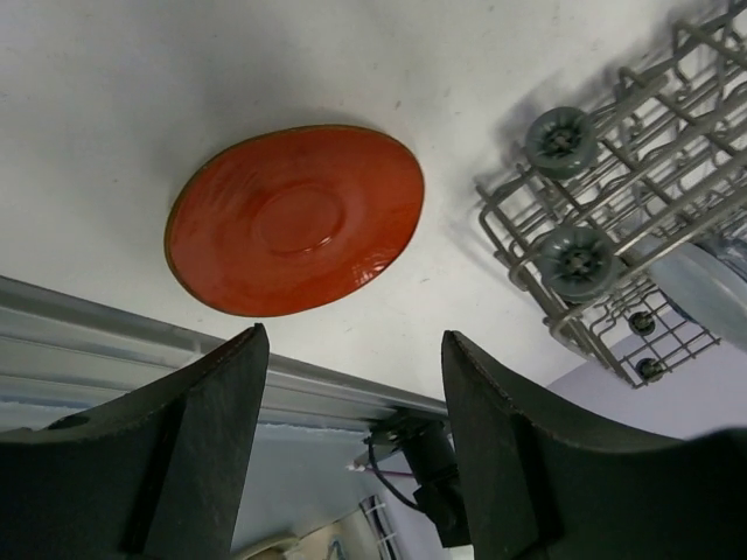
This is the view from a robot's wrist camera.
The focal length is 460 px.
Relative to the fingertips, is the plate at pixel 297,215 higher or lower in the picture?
Higher

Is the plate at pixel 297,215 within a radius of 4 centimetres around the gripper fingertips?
No

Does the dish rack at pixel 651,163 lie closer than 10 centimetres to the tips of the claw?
No

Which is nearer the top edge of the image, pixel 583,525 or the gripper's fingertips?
The gripper's fingertips

